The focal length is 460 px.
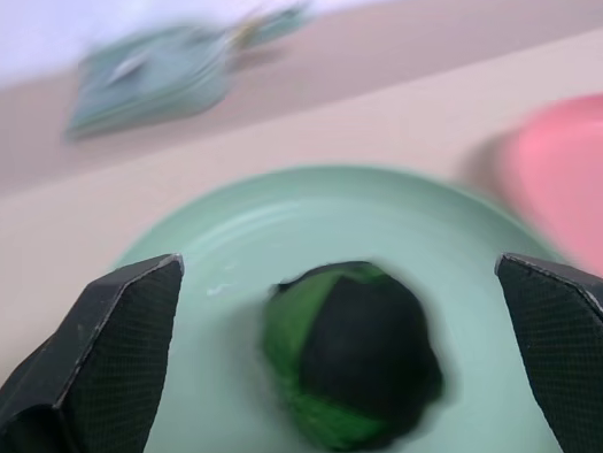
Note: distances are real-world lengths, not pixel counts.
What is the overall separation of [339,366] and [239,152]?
7.56 inches

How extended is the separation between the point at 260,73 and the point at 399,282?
0.28 meters

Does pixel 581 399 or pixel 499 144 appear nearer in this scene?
pixel 581 399

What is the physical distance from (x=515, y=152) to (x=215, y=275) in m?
0.18

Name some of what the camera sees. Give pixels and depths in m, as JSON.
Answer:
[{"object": "green ball", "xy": [353, 352], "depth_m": 0.128}]

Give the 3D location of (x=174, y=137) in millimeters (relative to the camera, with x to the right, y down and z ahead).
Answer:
(-88, -62, 313)

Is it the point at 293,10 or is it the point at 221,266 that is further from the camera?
the point at 293,10

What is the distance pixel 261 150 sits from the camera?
29.1cm

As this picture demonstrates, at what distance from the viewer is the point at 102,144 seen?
1.032 feet

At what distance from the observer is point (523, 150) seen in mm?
256

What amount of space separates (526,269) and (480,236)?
12.5 centimetres

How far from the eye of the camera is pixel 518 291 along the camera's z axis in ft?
0.31

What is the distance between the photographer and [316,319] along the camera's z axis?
0.433 feet

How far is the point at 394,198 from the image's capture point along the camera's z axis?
0.761 feet

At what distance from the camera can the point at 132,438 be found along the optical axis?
0.235ft

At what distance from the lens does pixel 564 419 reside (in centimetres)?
7.7

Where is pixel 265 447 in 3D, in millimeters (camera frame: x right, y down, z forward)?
(-12, 73, 147)
